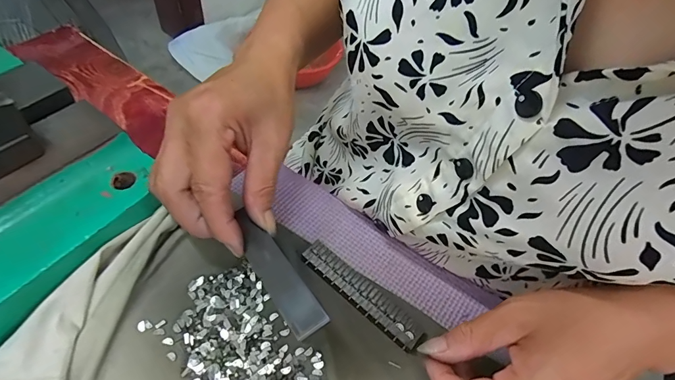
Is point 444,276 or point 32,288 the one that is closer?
point 32,288

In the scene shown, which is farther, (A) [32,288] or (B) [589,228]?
(A) [32,288]

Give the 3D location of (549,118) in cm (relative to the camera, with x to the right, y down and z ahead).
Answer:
(9.2, -3.1, 16.4)

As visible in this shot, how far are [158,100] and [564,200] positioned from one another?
0.362 m

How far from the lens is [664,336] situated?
0.641 ft

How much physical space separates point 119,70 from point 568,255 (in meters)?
0.431

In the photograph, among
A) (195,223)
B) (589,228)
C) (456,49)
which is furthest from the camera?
(195,223)

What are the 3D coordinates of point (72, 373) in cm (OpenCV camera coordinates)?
(-14.8, 10.2, 21.1)

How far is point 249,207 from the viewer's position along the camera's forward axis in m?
0.222

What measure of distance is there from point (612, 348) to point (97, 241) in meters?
0.294

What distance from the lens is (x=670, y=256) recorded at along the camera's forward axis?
0.162 m

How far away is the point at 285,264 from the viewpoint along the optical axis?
20.7 cm

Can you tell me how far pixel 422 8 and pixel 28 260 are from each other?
0.258 m

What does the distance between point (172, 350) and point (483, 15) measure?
25.7 centimetres

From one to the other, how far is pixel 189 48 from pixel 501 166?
159.8cm

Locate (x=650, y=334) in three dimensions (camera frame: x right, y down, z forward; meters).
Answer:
(0.161, 0.074, 0.194)

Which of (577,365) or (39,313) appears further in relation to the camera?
(39,313)

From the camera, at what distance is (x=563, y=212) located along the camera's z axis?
0.581 ft

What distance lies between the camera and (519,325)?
20.5 centimetres

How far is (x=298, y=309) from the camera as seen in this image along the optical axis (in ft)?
0.621

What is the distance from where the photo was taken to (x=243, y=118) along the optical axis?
0.211m

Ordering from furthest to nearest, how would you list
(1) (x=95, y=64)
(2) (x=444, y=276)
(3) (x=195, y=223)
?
1. (1) (x=95, y=64)
2. (2) (x=444, y=276)
3. (3) (x=195, y=223)

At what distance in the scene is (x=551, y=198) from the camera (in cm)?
17.9
